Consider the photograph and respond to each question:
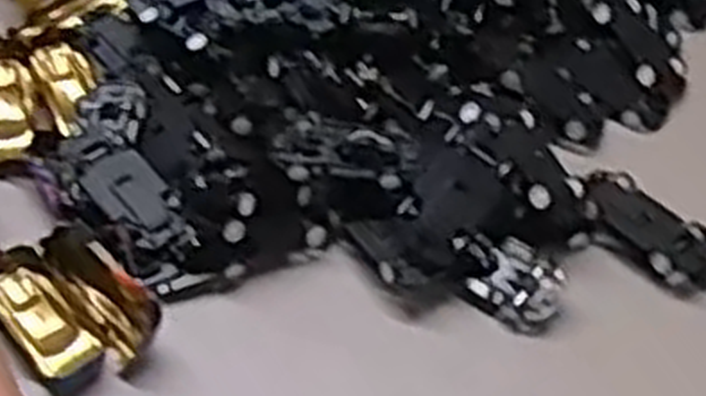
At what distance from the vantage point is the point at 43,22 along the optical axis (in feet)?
2.015

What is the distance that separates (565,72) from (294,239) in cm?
17.5

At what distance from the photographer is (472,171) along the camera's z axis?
0.536m

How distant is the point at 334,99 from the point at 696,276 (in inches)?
6.85

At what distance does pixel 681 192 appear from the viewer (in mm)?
593

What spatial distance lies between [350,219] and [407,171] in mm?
32

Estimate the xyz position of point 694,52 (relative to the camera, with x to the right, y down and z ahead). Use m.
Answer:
(0.176, -0.075, 0.665)

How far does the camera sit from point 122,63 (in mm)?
602

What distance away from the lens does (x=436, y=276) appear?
0.529 metres

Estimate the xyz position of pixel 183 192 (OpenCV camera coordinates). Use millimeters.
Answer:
(-72, -2, 536)

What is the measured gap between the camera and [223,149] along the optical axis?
554 mm

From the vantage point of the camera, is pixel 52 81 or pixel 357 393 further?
pixel 52 81

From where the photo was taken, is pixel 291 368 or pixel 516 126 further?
pixel 516 126

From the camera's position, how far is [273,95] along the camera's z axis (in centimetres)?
57.5

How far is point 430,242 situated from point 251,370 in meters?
0.089

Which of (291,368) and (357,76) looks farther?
(357,76)

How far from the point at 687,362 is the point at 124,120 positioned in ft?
0.855

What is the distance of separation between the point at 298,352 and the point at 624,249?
15.5 cm

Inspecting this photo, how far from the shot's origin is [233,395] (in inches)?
19.62

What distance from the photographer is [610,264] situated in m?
0.559

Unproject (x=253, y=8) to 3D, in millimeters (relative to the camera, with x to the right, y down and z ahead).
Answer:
(-47, -91, 600)
